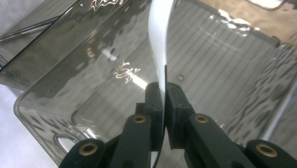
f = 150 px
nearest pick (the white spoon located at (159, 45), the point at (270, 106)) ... the white spoon located at (159, 45)
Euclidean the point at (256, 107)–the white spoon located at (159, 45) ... 112 millimeters
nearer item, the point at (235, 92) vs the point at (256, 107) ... the point at (256, 107)
